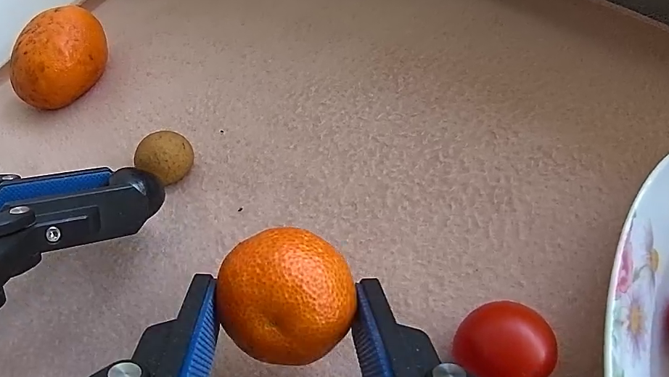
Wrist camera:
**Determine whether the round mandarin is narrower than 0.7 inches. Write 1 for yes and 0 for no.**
0

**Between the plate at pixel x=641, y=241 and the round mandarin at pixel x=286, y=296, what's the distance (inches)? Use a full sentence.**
The distance of the plate from the round mandarin is about 4.5 inches.

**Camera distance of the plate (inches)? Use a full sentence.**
From the lens, the plate is about 4.2 inches away.

